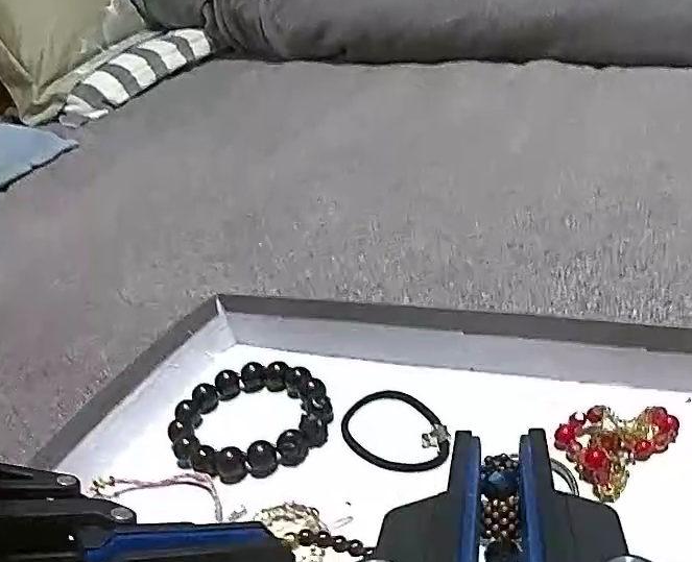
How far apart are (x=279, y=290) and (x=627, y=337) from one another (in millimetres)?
239

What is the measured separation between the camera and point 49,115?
1.05 m

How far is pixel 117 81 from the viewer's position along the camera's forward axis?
3.526 ft

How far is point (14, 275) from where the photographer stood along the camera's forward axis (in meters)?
0.57

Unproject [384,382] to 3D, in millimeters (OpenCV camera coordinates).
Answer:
(19, 51, 322)

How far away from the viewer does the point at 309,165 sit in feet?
2.03

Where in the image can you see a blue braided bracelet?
[502,511]

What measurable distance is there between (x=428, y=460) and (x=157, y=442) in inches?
5.73

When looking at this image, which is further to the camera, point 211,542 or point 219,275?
point 219,275

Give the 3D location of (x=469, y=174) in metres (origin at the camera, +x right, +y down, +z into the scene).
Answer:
(0.101, -0.089, 0.523)

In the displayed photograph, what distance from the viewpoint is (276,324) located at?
1.198 feet

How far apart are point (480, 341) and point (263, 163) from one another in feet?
1.35

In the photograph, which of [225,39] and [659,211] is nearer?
[659,211]

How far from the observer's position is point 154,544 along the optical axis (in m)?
0.17

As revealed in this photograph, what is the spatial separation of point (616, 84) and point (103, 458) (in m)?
0.63

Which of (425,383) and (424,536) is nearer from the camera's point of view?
(424,536)

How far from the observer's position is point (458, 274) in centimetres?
39.6

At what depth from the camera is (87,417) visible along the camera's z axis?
30.7 centimetres
